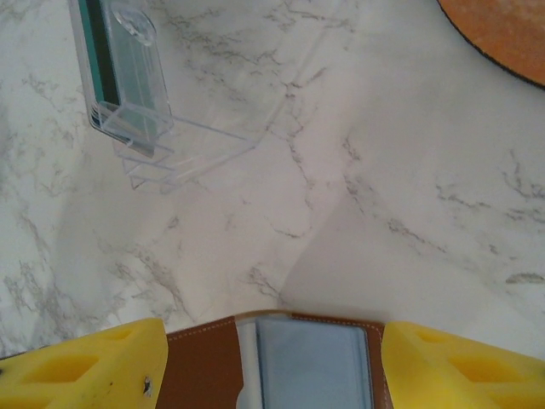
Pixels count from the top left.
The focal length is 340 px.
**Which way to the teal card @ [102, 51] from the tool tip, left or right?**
Left for the teal card @ [102, 51].

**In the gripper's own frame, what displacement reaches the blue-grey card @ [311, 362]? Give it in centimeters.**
Move the gripper 2.1cm right, 9.0cm down and 6.8cm forward.

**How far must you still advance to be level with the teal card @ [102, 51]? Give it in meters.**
Close to 0.113m.

